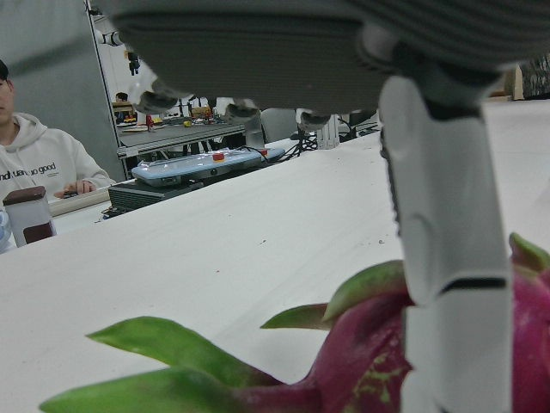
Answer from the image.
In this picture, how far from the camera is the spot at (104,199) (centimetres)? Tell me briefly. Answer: Close to 113.1 cm.
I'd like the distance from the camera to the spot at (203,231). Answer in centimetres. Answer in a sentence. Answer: The camera is 55.0 cm from the spot at (203,231).
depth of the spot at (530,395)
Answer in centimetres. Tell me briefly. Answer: 11.2 cm, roughly.
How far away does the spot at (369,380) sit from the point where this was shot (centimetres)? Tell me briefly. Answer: Looks like 12.1 cm.
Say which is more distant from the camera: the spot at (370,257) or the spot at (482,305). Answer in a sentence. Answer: That's the spot at (370,257).
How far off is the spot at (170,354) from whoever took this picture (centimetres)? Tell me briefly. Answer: About 18.8 cm from the camera.
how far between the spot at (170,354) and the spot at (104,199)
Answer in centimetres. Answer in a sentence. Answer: It's about 104.5 cm.
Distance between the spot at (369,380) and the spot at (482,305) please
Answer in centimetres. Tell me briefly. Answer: approx 6.3 cm
